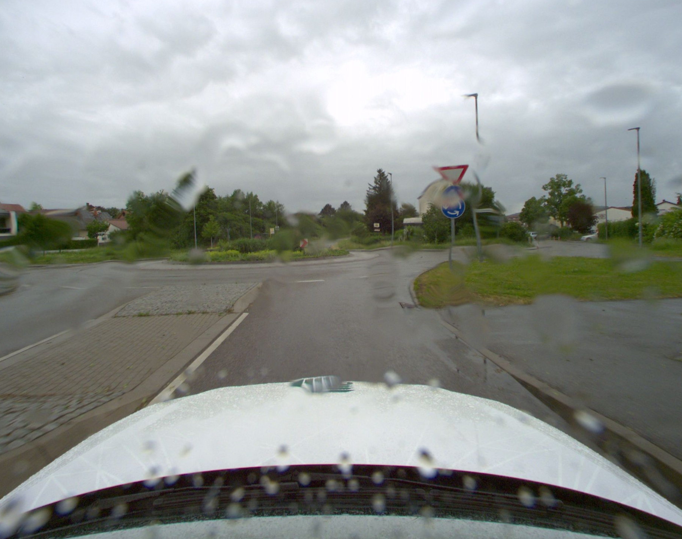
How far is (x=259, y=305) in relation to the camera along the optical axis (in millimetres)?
8498

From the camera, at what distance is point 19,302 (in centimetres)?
272

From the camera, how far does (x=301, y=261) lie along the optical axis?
2082 centimetres

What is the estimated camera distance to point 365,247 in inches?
1684

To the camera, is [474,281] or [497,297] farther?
[474,281]

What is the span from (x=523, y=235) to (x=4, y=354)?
151 feet

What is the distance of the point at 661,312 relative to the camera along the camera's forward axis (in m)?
7.15

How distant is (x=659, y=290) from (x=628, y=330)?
15.2ft

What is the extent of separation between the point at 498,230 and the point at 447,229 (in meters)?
5.42

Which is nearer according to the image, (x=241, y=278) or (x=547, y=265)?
(x=241, y=278)

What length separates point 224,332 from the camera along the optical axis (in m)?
6.17

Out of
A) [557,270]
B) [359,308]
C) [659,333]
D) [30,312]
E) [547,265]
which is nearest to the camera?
[30,312]

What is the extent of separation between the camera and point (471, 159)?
9.17 meters

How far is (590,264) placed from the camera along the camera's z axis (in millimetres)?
15707

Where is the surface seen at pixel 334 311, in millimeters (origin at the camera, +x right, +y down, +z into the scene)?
(-161, 879, 7923)

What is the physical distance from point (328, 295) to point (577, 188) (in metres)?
90.9

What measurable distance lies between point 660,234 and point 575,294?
1221 inches

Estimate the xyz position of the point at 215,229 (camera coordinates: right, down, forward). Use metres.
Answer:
(-17.54, -5.53, 48.78)

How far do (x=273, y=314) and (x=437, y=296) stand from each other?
418 centimetres

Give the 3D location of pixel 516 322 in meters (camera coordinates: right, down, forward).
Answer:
(3.13, 0.91, 6.79)

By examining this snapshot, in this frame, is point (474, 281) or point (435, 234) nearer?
point (474, 281)

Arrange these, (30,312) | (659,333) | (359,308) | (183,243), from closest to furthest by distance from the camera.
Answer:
(30,312), (659,333), (359,308), (183,243)

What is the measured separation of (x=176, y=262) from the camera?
71.7 feet
